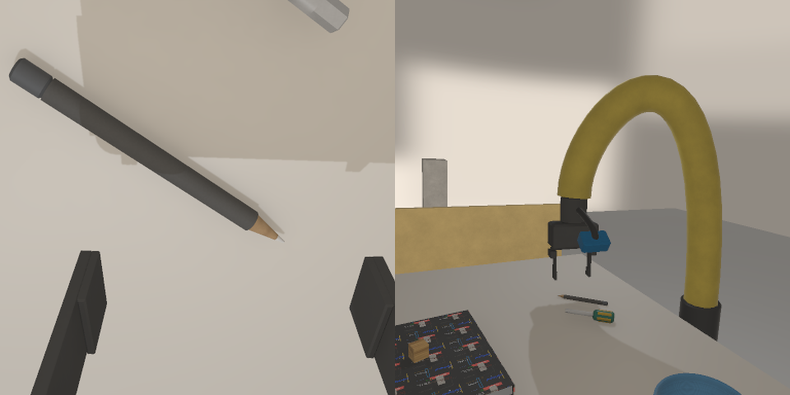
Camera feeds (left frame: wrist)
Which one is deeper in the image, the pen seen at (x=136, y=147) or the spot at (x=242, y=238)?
the spot at (x=242, y=238)

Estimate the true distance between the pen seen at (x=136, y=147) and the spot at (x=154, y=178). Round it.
about 2 centimetres

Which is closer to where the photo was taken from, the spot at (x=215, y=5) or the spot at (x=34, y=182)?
the spot at (x=215, y=5)

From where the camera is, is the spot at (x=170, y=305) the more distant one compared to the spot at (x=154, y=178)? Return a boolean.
true

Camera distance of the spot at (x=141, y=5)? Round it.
about 15 centimetres

